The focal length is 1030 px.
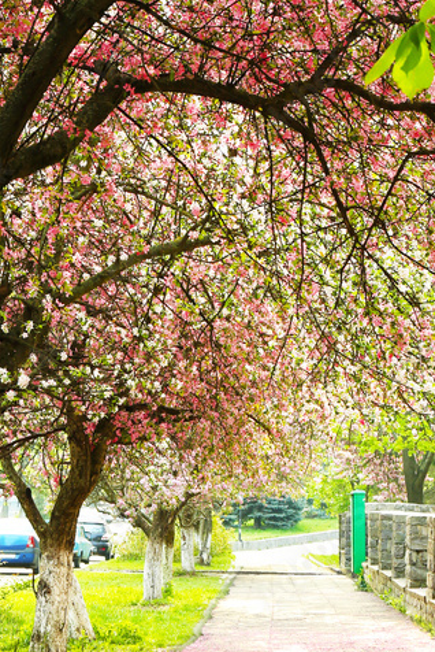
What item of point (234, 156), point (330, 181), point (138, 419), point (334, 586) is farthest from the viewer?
point (334, 586)

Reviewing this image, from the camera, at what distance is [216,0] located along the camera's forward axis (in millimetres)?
8086

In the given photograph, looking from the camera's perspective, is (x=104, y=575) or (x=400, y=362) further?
(x=104, y=575)

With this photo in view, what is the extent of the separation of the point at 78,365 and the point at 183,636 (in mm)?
6695

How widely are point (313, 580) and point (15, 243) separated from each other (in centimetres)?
2646

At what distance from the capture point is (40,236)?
871 cm

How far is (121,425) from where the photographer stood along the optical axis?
39.5 ft

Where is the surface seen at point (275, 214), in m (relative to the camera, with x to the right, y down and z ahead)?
(0.49, -0.94, 8.66)

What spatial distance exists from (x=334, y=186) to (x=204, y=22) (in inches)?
74.8

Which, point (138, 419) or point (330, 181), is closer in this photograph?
point (330, 181)

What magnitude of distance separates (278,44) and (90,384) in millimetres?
4630

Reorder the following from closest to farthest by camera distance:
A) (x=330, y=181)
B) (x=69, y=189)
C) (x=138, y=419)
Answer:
1. (x=330, y=181)
2. (x=69, y=189)
3. (x=138, y=419)

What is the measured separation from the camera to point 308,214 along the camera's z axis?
1001 centimetres

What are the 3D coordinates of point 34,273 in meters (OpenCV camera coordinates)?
(-1.55, -0.45, 8.76)

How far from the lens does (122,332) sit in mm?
11773

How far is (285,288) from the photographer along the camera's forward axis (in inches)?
405

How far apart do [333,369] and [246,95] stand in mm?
3957

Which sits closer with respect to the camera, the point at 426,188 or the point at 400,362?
the point at 426,188

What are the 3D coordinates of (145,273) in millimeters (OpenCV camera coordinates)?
(-796, -586, 11441)

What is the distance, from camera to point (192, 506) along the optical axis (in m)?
29.1

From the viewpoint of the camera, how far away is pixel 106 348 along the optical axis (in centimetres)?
1194

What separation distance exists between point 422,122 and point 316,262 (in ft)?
7.54

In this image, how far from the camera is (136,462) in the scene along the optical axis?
15.9 meters
